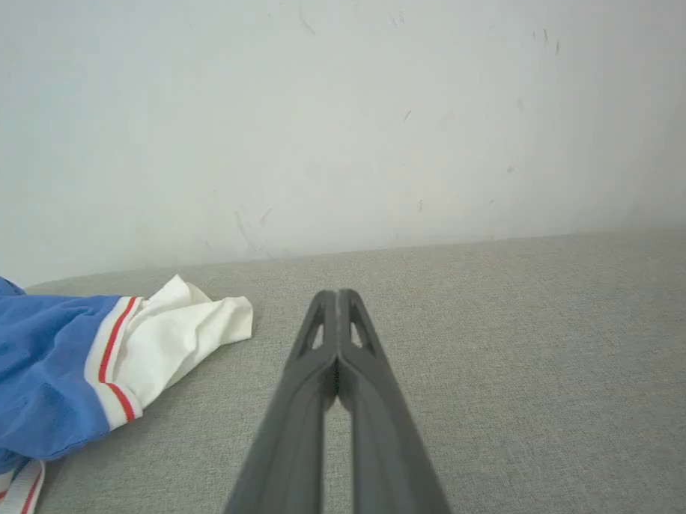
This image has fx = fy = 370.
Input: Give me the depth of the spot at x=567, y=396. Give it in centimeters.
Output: 24.1 centimetres.
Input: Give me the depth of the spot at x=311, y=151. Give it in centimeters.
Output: 48.2 centimetres.
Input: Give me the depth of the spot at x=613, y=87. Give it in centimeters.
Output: 44.9 centimetres.
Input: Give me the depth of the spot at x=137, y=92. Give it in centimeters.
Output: 42.9 centimetres.
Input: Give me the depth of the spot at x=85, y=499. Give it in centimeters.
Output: 20.7 centimetres.
